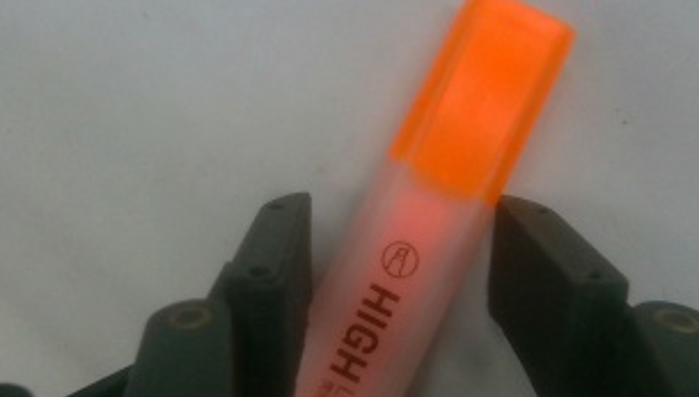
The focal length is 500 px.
Give the depth of point <276, 187> relative to the camera.
=> 11 cm
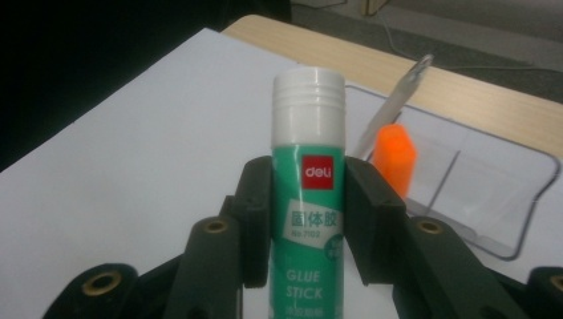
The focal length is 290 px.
Give the depth of point <555, 148> relative to the camera.
=> 29 cm
